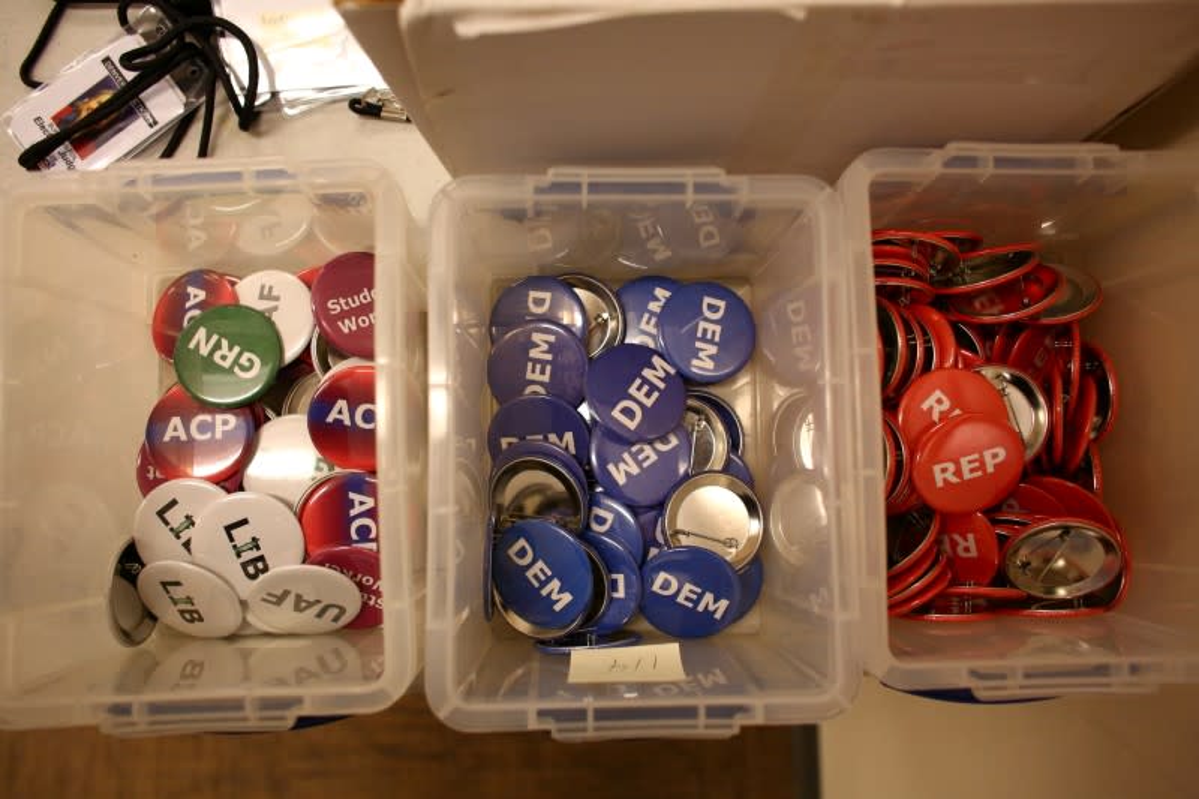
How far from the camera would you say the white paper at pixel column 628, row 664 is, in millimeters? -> 378 mm
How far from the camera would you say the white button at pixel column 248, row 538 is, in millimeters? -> 408 mm
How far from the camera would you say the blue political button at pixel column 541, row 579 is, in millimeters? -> 399 mm
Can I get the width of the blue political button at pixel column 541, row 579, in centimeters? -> 5.7 cm
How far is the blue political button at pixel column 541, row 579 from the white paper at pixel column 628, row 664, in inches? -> 2.3 in
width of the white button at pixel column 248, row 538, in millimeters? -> 54 mm
